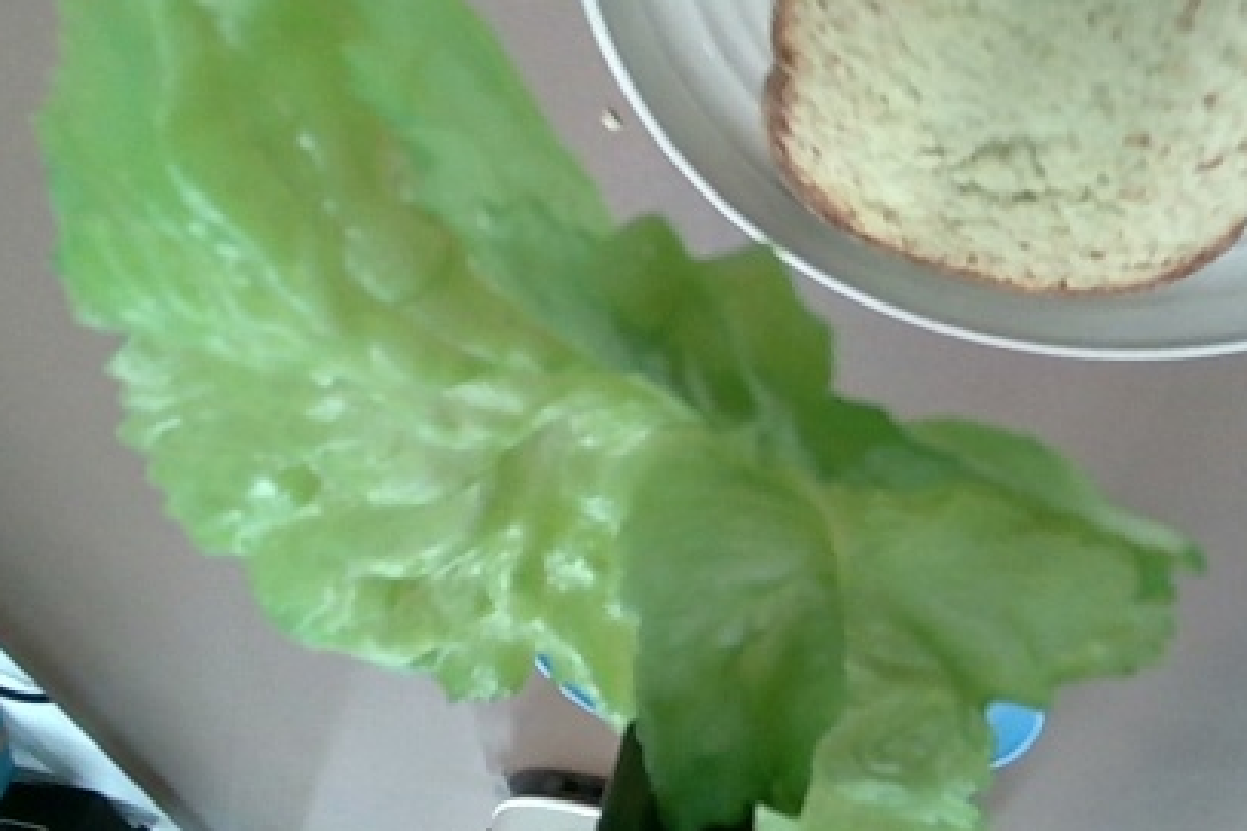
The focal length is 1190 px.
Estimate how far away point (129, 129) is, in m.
0.137
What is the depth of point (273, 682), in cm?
62.8
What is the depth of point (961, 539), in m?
0.164
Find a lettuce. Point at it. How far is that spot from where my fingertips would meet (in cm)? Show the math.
Where the fingertips would meet: at (696, 795), depth ≈ 16.4 cm
Lettuce: at (484, 429), depth ≈ 15.1 cm
Ahead = object depth − fingertip depth = 15.1 − 16.4 = -1.3 cm
Right of the fingertips ≈ -2.6 cm
Down from the fingertips ≈ -5.2 cm
Straight-line distance = √(ahead² + right² + down²) = √((-1.3)² + (-2.6)² + (-5.2)²) = 6.0 cm
